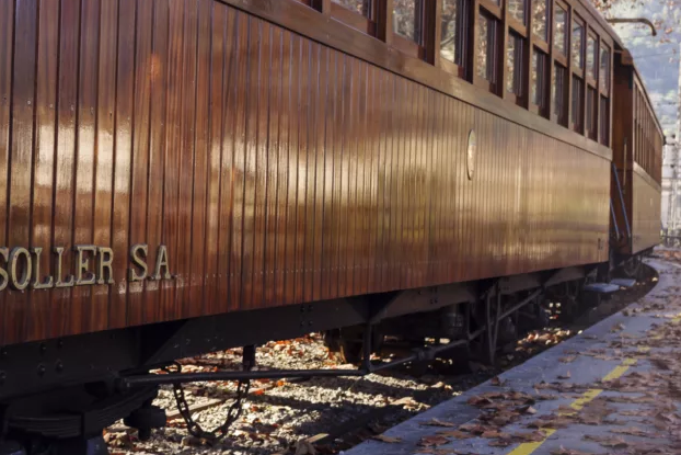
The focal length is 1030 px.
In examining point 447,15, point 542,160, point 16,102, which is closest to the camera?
point 16,102

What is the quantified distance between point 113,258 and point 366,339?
2909 mm

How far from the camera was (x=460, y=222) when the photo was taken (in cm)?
620

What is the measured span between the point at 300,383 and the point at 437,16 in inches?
123

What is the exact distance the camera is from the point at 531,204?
25.8ft

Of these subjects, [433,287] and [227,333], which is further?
[433,287]

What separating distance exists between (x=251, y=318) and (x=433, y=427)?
1844 mm

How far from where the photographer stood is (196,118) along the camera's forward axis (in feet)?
11.4

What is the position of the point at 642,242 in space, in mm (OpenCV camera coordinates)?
(4811, 238, 17001)

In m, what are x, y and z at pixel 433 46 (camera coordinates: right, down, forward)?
(0.50, -0.98, 5.61)

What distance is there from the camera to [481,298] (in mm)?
7609

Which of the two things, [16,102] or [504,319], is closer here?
[16,102]

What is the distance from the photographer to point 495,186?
6883 mm

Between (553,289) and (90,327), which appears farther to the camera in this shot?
(553,289)

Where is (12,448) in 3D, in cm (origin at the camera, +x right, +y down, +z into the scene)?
(-100, 68, 312)

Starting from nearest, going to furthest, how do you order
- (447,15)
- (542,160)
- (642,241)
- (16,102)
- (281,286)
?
(16,102) < (281,286) < (447,15) < (542,160) < (642,241)

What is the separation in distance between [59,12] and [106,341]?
1170mm

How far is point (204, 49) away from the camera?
348 cm

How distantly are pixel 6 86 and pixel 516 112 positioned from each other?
508cm

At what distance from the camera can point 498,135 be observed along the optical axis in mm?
6910

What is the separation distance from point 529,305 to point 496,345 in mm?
1115

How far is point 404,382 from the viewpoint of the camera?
814cm

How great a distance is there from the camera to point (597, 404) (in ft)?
20.9
